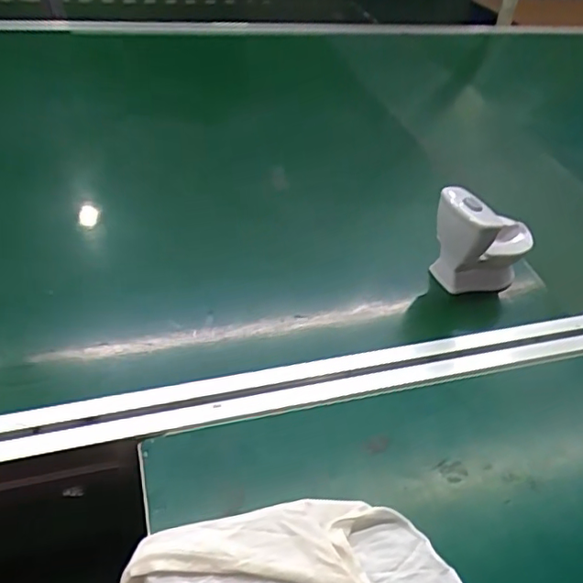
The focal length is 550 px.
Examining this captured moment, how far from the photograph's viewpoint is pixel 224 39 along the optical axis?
0.948m

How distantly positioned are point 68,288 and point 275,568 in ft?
2.174

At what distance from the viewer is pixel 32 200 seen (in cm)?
74.5

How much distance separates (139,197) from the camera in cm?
80.0

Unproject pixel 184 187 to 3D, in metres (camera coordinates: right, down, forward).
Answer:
(-0.157, -0.153, 0.812)

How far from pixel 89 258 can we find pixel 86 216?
0.078 meters

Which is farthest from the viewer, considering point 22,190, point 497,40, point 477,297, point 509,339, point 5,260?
point 497,40

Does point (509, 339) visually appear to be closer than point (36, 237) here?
Yes

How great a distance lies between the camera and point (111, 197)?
0.781 m

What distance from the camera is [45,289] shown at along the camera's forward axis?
0.872 metres

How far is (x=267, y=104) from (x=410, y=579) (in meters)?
0.725

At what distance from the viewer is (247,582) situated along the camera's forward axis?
336 millimetres

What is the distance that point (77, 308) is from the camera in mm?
922

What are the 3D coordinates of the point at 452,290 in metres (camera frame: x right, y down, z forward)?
(0.160, -0.001, 0.551)

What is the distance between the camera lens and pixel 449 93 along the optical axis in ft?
3.140

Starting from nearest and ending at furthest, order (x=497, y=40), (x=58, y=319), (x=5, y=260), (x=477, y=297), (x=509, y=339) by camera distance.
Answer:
1. (x=509, y=339)
2. (x=477, y=297)
3. (x=5, y=260)
4. (x=58, y=319)
5. (x=497, y=40)

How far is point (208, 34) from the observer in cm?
91.5

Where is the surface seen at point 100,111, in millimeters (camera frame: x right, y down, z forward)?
(-237, -223, 685)

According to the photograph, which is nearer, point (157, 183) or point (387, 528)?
point (387, 528)

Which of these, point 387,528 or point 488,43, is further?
point 488,43

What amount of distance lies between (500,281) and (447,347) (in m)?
0.116

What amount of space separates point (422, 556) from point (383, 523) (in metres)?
0.031

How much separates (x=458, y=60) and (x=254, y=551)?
3.310ft
